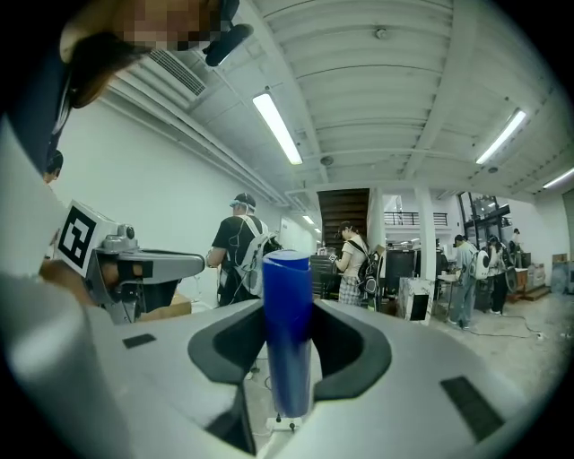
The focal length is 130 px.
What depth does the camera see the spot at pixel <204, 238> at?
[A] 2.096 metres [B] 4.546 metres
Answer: [A]
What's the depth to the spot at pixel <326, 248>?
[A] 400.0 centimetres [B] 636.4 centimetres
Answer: [A]
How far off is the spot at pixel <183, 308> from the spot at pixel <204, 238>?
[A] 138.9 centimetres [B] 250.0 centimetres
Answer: [A]
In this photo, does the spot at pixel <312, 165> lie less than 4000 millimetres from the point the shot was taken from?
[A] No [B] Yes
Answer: [B]
